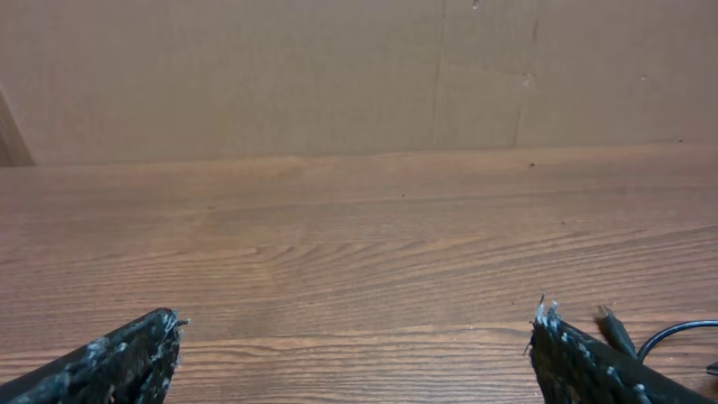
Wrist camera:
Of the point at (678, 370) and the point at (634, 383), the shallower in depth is the point at (634, 383).
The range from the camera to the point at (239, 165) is 0.594 m.
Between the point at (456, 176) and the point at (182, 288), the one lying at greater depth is the point at (456, 176).
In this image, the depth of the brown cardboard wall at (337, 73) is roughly 0.562 m.
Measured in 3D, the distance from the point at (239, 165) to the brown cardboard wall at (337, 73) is 0.215 m.
